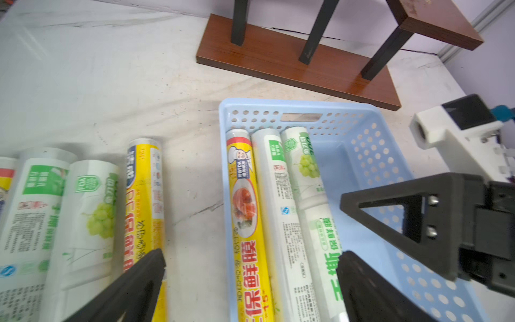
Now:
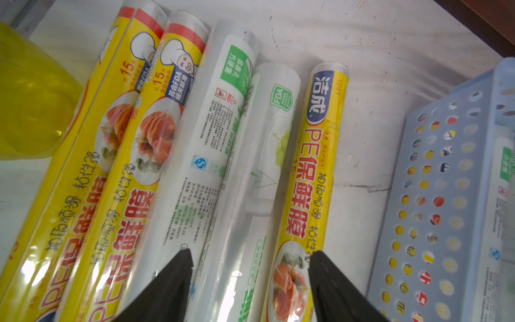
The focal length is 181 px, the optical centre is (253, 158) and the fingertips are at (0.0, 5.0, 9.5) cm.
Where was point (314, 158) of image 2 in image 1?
[131, 213]
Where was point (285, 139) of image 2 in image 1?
[100, 211]
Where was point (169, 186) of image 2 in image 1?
out of view
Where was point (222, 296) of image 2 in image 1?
out of view
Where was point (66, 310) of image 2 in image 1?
out of view
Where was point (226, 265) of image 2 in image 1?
out of view
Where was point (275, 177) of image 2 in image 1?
[93, 245]
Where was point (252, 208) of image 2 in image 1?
[69, 282]
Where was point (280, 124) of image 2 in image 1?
[89, 203]
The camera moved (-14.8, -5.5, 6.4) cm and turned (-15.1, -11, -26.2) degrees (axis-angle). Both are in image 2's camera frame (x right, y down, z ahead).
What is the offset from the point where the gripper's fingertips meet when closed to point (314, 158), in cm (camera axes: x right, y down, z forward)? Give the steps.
Match in image 1: (131, 213)
Lens distortion: small
Corrected for the turn = (131, 213) rotated by (15.1, 11, 26.2) degrees = (176, 117)
Disparity in x = 176 − 314 = -138 px
Pixels from centre = 176 − 253 = -77 px
Depth = (focal length × move right − pixels from centre × move ahead) / disparity = (181 × (-14.8) − (-77) × 6.4) / (-138) = (-2678.8 − (-492.8)) / (-138) = -2186 / (-138) = 15.8 cm
Right of the camera = (x − centre x) × depth / focal length = (314 − 253) × 15.8 / 181 = 5.3 cm
Down from the camera = (y − centre y) × depth / focal length = (158 − 158) × 15.8 / 181 = 0.0 cm
From the fingertips = (right, down, depth) − fingertips = (5.3, 0.0, 15.8) − (0.0, 5.0, 9.5) = (5.3, -5.0, 6.3) cm
Between the fingers? no
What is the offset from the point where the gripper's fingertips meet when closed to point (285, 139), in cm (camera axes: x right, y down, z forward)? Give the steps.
Match in image 1: (100, 211)
Lens distortion: small
Corrected for the turn = (100, 211) rotated by (15.1, 11, 26.2) degrees = (154, 104)
Disparity in x = 154 − 285 = -131 px
Pixels from centre = 154 − 253 = -99 px
Depth = (focal length × move right − pixels from centre × move ahead) / disparity = (181 × (-14.8) − (-99) × 6.4) / (-131) = (-2678.8 − (-633.6)) / (-131) = -2045.2 / (-131) = 15.6 cm
Right of the camera = (x − centre x) × depth / focal length = (285 − 253) × 15.6 / 181 = 2.8 cm
Down from the camera = (y − centre y) × depth / focal length = (139 − 158) × 15.6 / 181 = -1.6 cm
From the fingertips = (right, down, depth) − fingertips = (2.8, -1.6, 15.6) − (0.0, 5.0, 9.5) = (2.8, -6.6, 6.1) cm
Between the fingers? no
